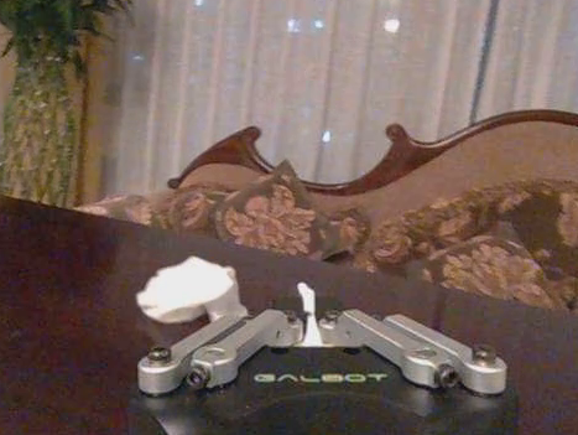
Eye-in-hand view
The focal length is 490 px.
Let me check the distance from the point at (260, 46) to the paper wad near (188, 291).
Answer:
2.31 m
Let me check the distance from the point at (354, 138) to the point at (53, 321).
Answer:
2.19 m
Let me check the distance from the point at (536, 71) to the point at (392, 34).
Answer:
0.68 m
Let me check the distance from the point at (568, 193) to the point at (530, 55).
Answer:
1.06 m
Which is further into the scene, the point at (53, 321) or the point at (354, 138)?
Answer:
the point at (354, 138)
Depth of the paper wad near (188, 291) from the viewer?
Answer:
0.40 m
